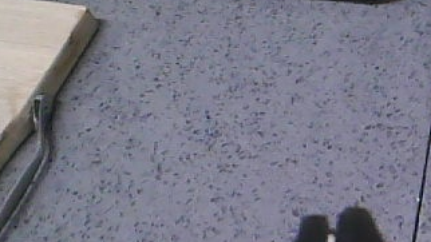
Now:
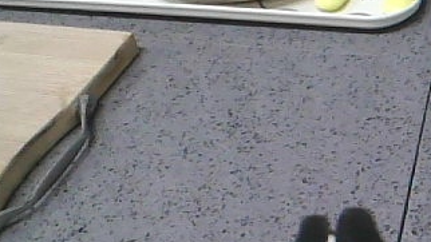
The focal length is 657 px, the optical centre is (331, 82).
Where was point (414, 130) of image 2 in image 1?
[420, 144]
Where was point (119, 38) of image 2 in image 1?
[73, 15]
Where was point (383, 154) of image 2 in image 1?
[385, 178]
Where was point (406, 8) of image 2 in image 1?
out of view
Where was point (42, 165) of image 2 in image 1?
out of view
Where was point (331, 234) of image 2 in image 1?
on the gripper
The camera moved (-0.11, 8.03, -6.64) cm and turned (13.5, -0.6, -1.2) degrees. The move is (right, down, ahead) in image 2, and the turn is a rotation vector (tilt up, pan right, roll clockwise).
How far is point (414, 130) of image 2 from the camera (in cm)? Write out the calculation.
Same point in image 1: (420, 144)
Lens distortion: small
Without the rotation = (420, 144) rotated by (-13.5, 0.6, 1.2) degrees = (429, 309)
Parallax in y = 309 − 130 = 179 px
Pixels from centre = 309 − 82 = 227 px
Depth = (focal length × move down − pixels from centre × move ahead) / parallax = (657 × 8.03 − 227 × (-6.64)) / 179 = (5275.71 − (-1507.28)) / 179 = 6782.99 / 179 = 37.9 cm
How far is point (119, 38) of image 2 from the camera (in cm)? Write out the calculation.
Same point in image 1: (73, 15)
Lens distortion: small
Without the rotation = (73, 15) rotated by (-13.5, 0.6, 1.2) degrees = (80, 165)
Parallax in y = 165 − 38 = 127 px
Pixels from centre = 165 − 82 = 83 px
Depth = (focal length × move down − pixels from centre × move ahead) / parallax = (657 × 8.03 − 83 × (-6.64)) / 127 = (5275.71 − (-551.12)) / 127 = 5826.83 / 127 = 45.9 cm
